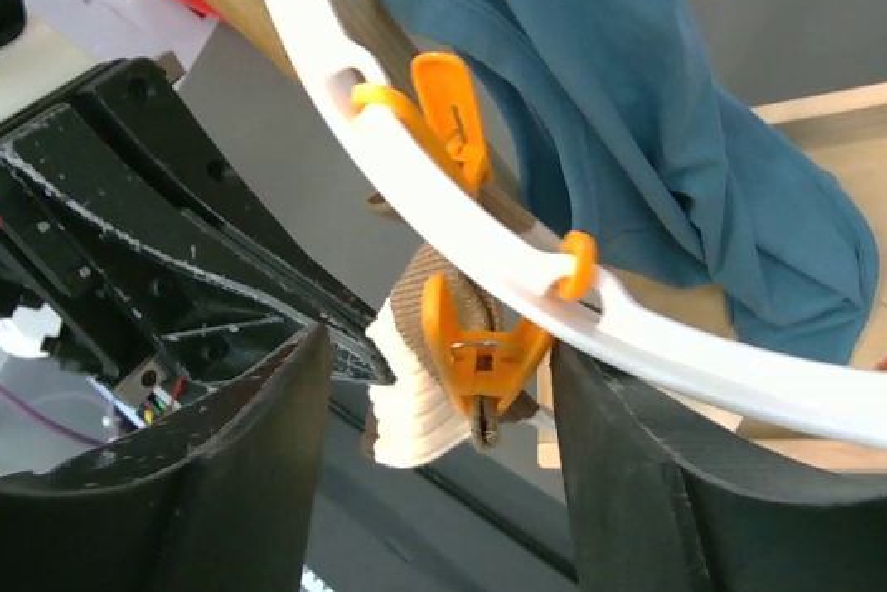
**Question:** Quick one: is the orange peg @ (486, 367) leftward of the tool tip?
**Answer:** No.

